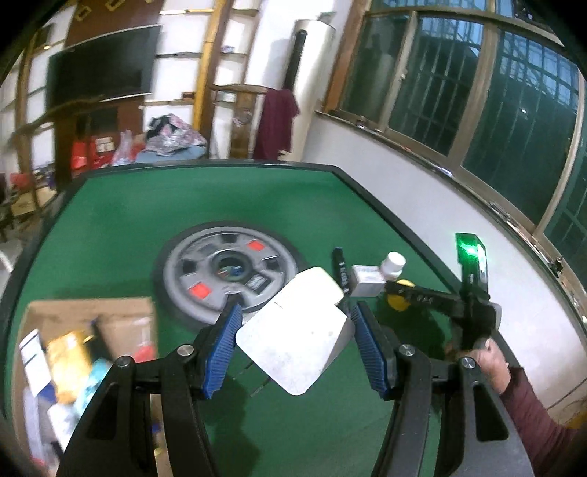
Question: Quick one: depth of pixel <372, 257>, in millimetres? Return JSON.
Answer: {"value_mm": 428}

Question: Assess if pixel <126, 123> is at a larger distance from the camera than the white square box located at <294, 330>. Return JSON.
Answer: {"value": true}

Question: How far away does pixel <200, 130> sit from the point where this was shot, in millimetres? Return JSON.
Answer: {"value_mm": 1753}

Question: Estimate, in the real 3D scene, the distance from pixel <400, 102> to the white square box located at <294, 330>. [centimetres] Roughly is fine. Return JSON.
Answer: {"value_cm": 177}

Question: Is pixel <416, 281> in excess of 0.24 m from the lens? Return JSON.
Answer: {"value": true}

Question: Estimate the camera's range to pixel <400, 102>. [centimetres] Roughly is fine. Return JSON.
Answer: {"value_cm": 125}

